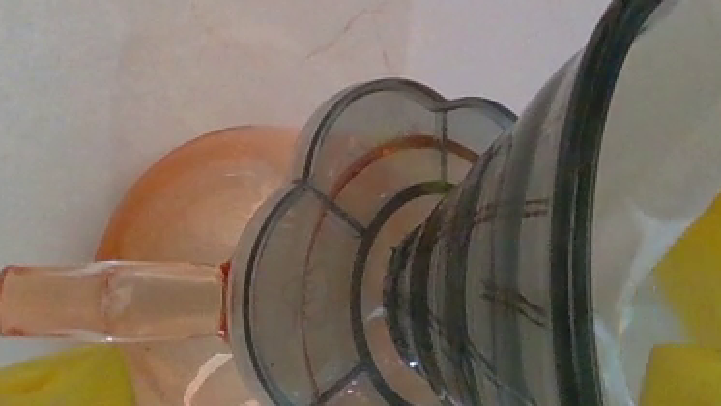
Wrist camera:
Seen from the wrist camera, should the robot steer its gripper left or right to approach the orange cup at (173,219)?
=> Left.
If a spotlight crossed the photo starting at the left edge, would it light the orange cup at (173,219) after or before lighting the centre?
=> Before.
